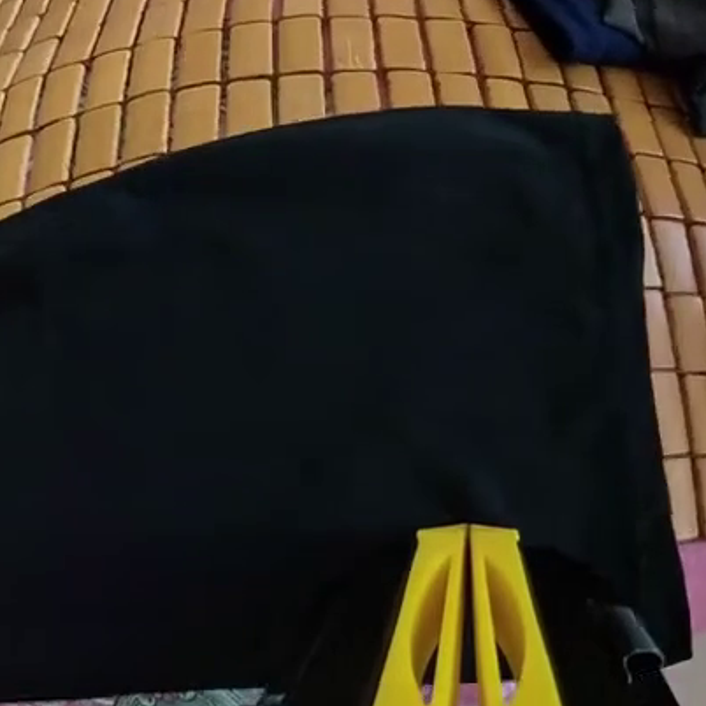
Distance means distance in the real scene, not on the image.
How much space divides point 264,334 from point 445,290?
0.08 m

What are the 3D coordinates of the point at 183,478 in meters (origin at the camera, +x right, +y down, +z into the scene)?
(-0.075, 0.049, 0.209)

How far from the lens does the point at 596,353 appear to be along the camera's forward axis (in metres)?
0.23

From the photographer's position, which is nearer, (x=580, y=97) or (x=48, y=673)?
(x=48, y=673)

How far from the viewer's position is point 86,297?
229mm

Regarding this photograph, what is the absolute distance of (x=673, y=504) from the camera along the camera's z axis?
213 millimetres

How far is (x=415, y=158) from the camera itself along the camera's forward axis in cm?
24.8

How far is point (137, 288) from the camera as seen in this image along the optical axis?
0.23 m

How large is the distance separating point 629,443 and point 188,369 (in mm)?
207

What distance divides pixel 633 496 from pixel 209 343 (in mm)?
209

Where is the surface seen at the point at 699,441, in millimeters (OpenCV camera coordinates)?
(186, 37, 223)

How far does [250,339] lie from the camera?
22.3cm

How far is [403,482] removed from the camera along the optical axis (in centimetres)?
20.8

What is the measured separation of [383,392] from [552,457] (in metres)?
0.08

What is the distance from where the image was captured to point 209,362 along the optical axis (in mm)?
220

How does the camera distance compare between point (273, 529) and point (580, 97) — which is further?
point (580, 97)

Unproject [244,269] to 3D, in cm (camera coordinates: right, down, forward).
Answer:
(-4.9, -3.9, 23.1)

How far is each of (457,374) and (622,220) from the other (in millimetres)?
131

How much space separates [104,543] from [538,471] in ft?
0.66

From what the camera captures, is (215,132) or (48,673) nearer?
(48,673)

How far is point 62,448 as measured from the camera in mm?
212
